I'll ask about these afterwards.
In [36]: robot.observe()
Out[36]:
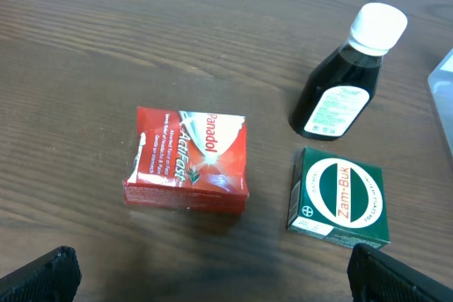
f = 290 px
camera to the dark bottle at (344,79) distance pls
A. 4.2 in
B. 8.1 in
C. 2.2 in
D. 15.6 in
B.

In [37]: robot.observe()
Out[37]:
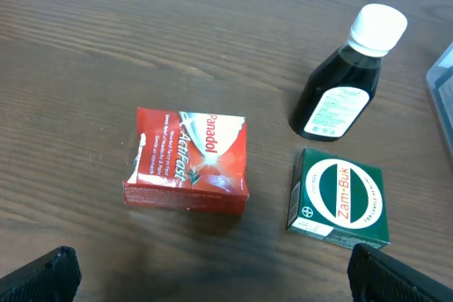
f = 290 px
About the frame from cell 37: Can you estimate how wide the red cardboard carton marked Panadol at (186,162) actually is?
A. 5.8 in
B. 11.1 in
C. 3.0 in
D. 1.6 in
C.

